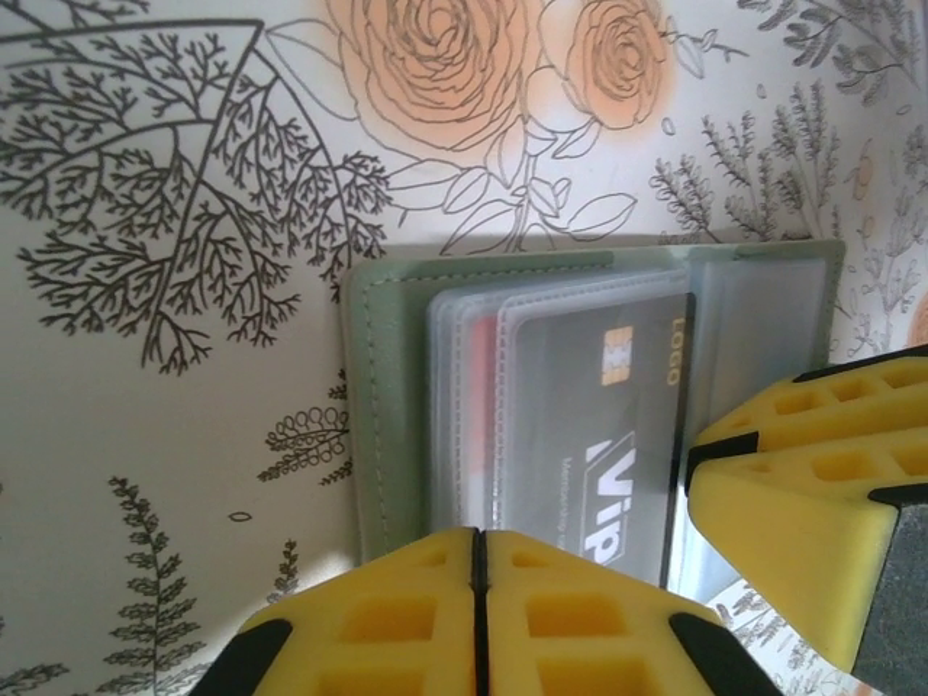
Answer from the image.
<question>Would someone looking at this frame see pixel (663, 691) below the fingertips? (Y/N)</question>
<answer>Y.</answer>
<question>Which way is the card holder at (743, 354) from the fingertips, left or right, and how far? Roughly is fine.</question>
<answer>Right by 7 centimeters.</answer>
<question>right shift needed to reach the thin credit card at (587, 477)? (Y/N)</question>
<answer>Y.</answer>
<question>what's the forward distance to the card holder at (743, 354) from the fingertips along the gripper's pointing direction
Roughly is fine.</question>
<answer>6 centimeters.</answer>
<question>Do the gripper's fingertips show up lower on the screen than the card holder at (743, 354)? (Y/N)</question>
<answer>Y.</answer>
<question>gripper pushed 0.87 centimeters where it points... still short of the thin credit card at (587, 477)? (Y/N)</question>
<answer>Y.</answer>
